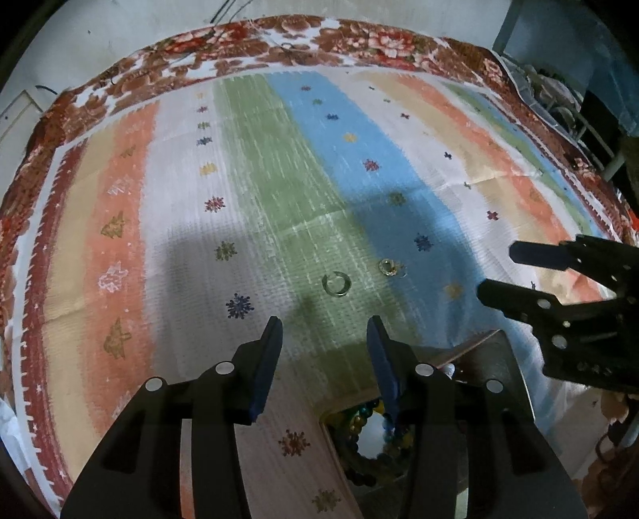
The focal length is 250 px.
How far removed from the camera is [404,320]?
0.660 feet

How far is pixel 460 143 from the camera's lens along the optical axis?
34.9 centimetres

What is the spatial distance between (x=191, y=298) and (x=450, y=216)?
0.288m

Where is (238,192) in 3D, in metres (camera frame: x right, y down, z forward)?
(-0.091, -0.076, 0.244)

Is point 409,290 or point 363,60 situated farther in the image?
point 363,60

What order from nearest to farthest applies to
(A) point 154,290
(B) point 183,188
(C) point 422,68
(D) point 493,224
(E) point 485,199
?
1. (A) point 154,290
2. (B) point 183,188
3. (D) point 493,224
4. (E) point 485,199
5. (C) point 422,68

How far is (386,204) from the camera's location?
0.844ft

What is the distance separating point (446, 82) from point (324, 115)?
1.791ft

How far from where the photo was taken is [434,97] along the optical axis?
17.33 inches

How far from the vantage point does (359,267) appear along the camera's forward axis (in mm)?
219

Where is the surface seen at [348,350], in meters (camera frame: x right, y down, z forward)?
(0.020, 0.068, 0.185)

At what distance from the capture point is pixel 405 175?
284 mm

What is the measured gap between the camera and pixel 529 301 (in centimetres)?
9.4

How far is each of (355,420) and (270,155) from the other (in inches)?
11.33

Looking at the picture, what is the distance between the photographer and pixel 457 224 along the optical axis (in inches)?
10.18

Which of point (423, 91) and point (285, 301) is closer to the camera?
point (285, 301)

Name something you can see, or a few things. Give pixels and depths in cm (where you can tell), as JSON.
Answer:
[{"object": "striped cloth", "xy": [256, 192], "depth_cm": 24.6}, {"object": "jewelry box", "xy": [374, 435], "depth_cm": 15.3}, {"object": "small open ring", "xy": [336, 284]}]

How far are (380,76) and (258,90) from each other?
305mm
